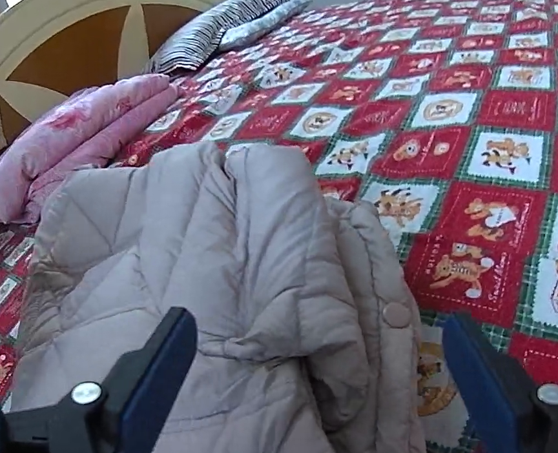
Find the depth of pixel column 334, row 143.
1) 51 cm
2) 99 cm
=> 1
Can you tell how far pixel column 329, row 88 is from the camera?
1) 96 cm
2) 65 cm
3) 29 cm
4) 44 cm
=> 2
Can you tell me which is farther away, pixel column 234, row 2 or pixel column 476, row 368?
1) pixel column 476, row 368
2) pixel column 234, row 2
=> 2
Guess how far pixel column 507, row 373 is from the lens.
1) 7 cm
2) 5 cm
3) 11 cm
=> 1
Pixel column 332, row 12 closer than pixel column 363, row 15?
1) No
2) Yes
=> 1
